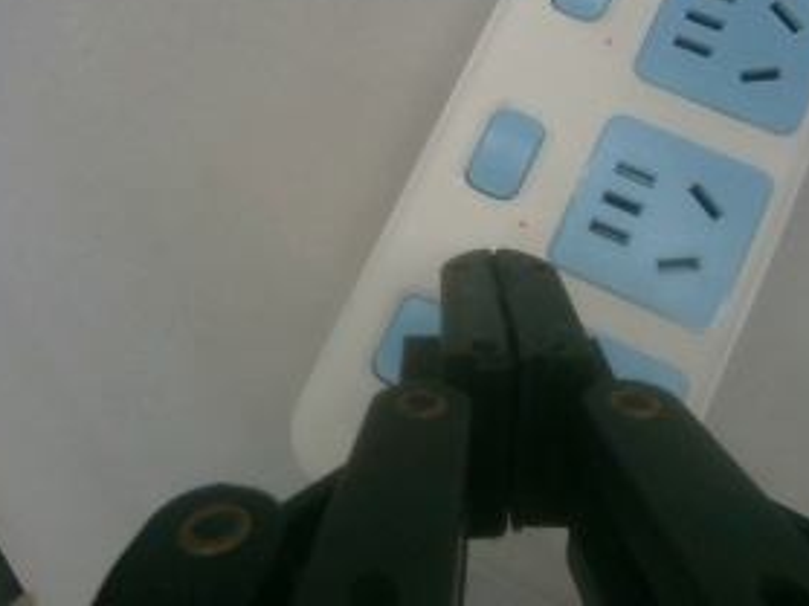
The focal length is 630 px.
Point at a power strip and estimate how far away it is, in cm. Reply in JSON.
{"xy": [627, 134], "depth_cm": 12.4}
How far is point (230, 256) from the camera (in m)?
0.159
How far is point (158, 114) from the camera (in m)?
0.167
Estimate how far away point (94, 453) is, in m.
0.154
